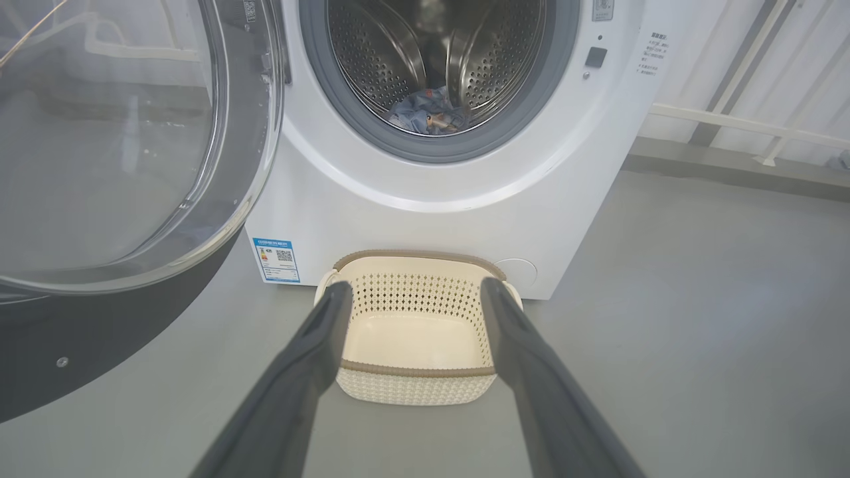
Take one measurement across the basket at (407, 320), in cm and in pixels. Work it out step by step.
Physical size ≈ 22.3 cm
Edge pixels: (402, 404), (412, 251)
Size in the image = sqrt((412 - 402)^2 + (404 - 251)^2) = 153 px
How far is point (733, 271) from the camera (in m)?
0.794
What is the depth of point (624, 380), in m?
0.523
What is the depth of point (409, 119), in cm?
52.8
